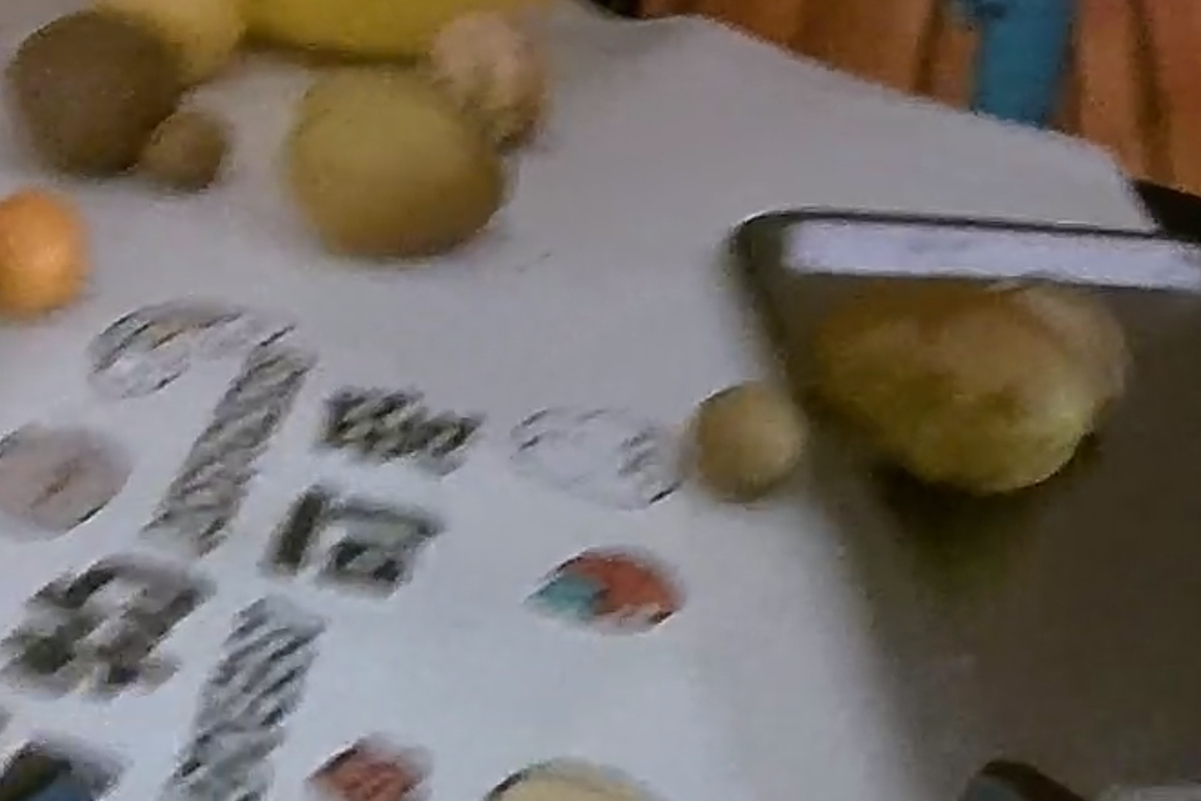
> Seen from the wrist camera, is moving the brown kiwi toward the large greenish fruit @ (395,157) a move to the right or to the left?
right
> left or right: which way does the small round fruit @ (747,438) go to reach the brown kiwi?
left
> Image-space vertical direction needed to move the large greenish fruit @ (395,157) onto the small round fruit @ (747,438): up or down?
down
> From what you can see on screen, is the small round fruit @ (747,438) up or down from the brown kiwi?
down
